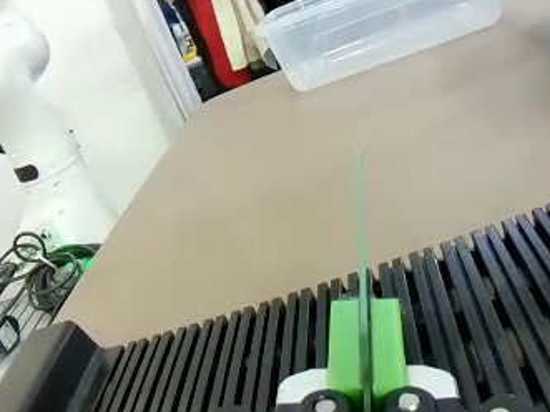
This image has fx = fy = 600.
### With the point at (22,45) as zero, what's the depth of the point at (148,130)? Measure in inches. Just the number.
46.3

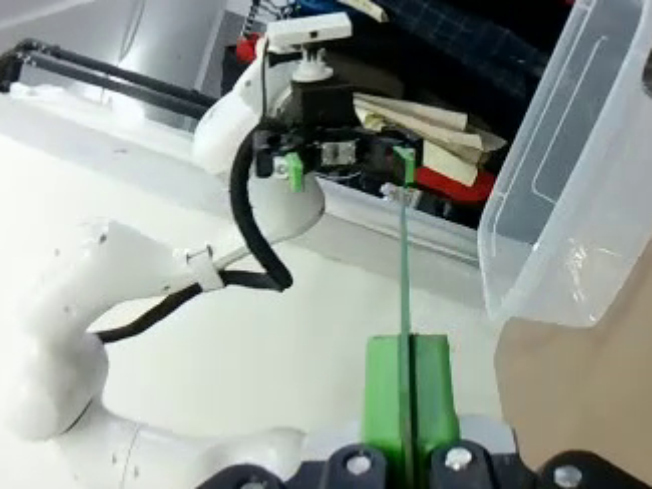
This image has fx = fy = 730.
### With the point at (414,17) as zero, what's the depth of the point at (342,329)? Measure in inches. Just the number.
13.3

